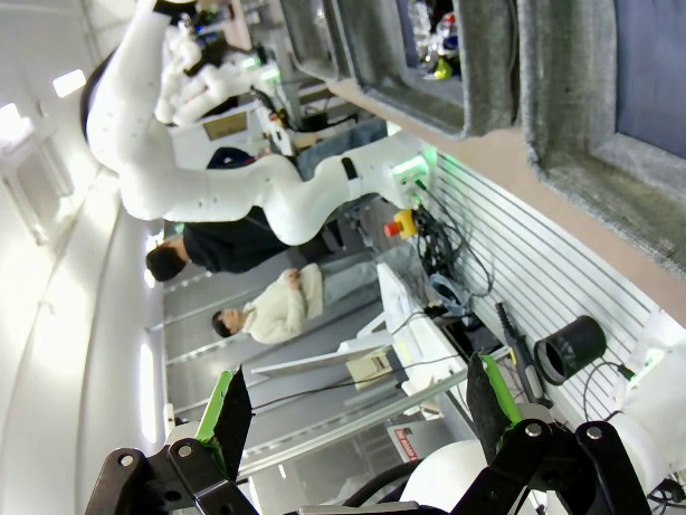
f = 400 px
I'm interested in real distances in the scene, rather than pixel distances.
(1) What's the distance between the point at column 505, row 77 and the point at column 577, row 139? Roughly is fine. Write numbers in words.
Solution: ten centimetres
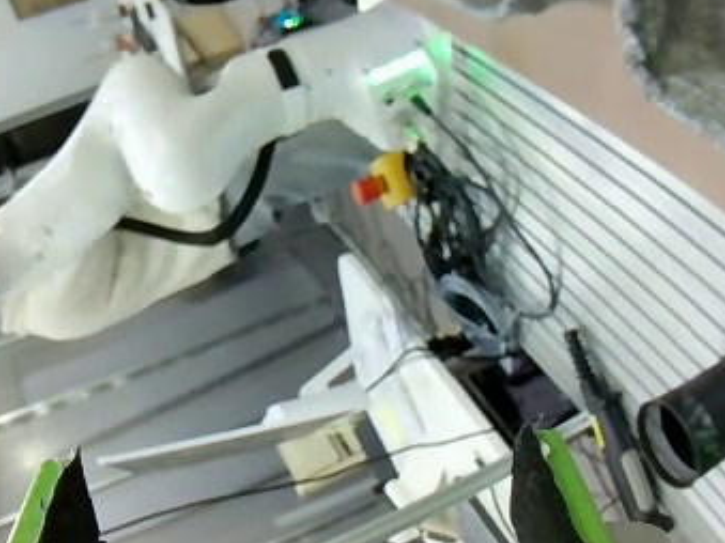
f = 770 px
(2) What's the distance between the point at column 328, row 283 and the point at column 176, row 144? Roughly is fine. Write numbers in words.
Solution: three hundred forty centimetres
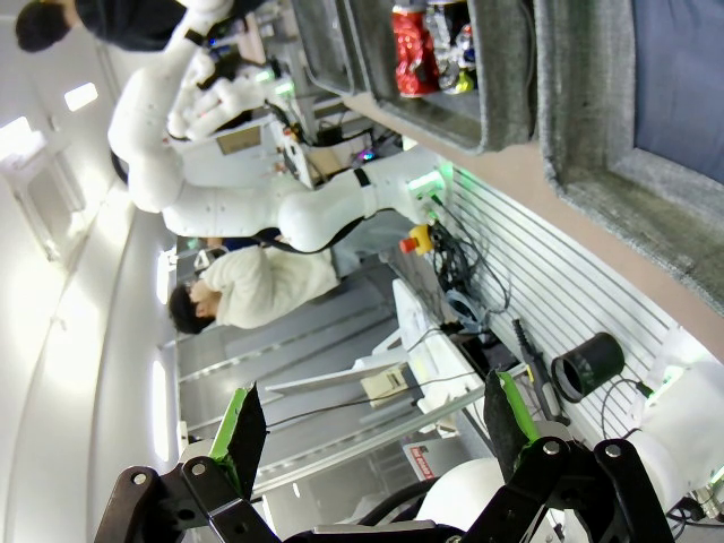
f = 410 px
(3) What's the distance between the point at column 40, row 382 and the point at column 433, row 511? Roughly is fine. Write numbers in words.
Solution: two hundred thirteen centimetres
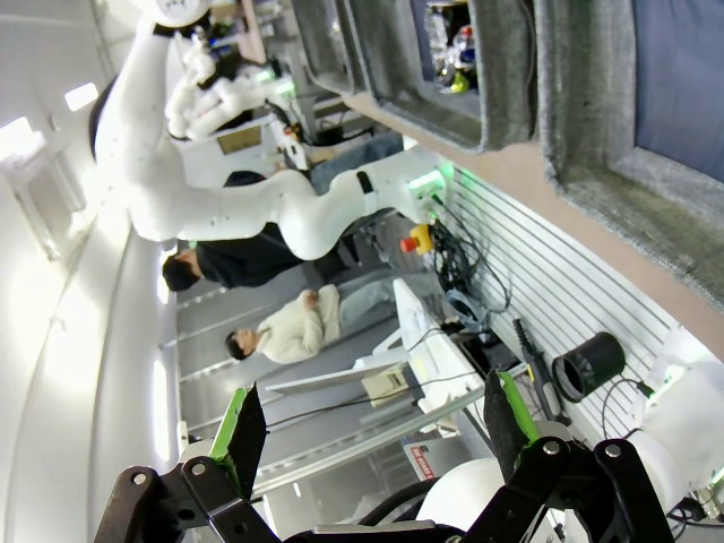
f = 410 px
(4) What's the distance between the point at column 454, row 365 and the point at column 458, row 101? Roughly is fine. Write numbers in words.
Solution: seventy-five centimetres
